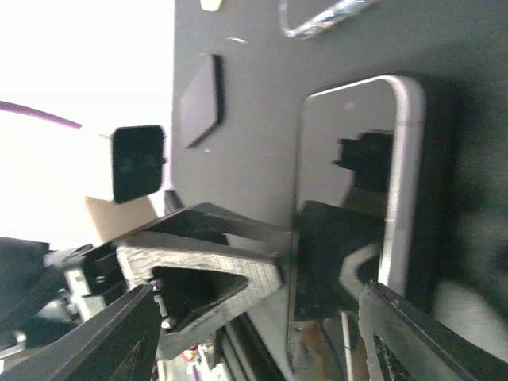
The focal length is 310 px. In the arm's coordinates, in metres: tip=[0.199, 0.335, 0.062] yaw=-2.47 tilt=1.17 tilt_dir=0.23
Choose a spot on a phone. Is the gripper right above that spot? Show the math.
Phone: at (375, 136)
Going straight down, the gripper lands at: (360, 281)
Error right in the image ≈ 0.008 m
Error up in the image ≈ 0.051 m
Image right, in the arm's axes = (cos(yaw), sin(yaw)) = (cos(-2.47), sin(-2.47)) = (-0.783, -0.622)
Image up, in the arm's axes = (-sin(yaw), cos(yaw)) = (0.622, -0.783)
Move = error right × image right + error up × image up = 0.008 × (-0.783, -0.622) + 0.051 × (0.622, -0.783) = (0.025, -0.045) m
New position = tip + move = (0.199, 0.335) + (0.025, -0.045) = (0.224, 0.290) m
Length of the move = √(0.025² + (-0.045)²) = 0.051 m
Lined up (within 0.02 m)? 0.051 ≥ 0.02, so no
